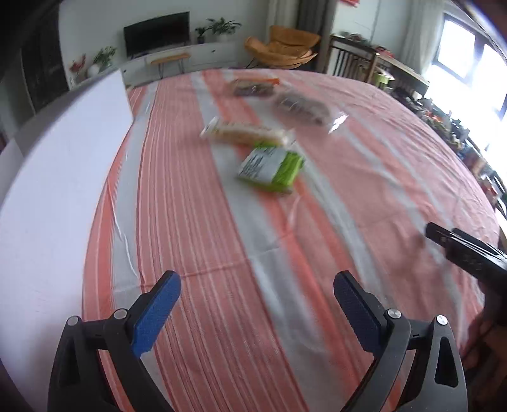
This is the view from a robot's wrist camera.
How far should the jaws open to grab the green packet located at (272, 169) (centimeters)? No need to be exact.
About 5 centimeters
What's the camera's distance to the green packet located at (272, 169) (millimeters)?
About 180 millimeters
